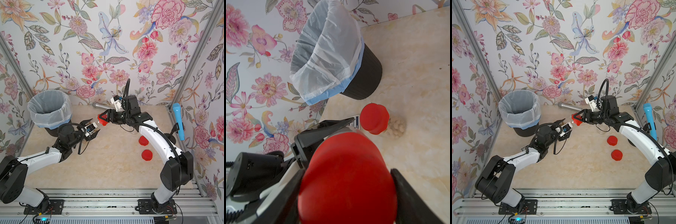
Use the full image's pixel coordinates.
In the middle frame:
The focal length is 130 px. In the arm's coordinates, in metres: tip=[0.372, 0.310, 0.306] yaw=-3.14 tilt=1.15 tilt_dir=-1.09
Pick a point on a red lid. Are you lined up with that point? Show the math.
Red lid: pixel (374, 118)
Spot straight below the gripper: (347, 178)
Offset right in the picture ≈ -0.074 m, after correcting for the viewing angle (in raw pixels, the point is right of the landing spot)
Offset up in the picture ≈ 0.119 m
Picture right, in the arm's axes = (cos(yaw), sin(yaw)) = (cos(-3.14), sin(-3.14)) = (-1.000, -0.002)
Picture up, in the arm's axes = (-sin(yaw), cos(yaw)) = (0.002, -1.000)
Move = offset right * picture right + offset up * picture up = -0.074 * (-1.000, -0.002) + 0.119 * (0.002, -1.000) = (0.074, -0.119) m
New position = tip + move = (0.372, 0.310) + (0.074, -0.119) = (0.446, 0.191) m
Distance to move = sqrt(0.074^2 + (-0.119)^2) = 0.140 m
Lined up (within 0.02 m)? 0.140 >= 0.02, so no
